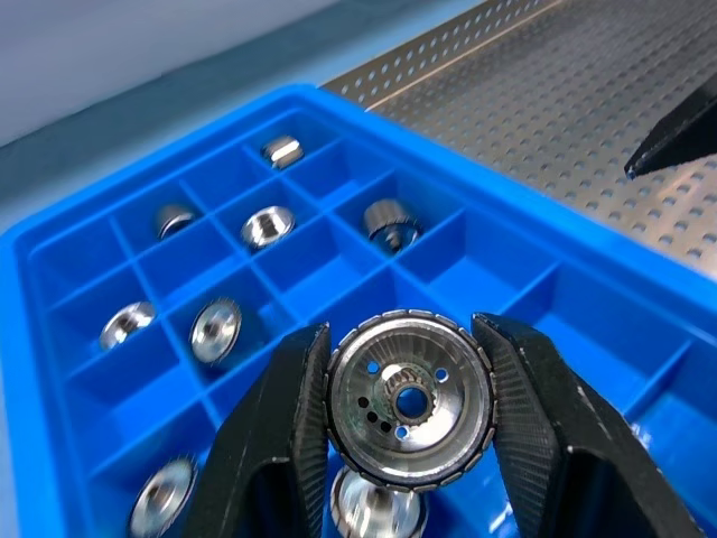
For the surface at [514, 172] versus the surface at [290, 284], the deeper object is the surface at [514, 172].
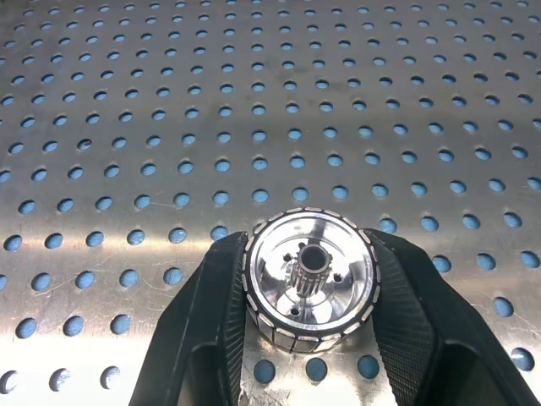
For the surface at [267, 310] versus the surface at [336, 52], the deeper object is the surface at [336, 52].
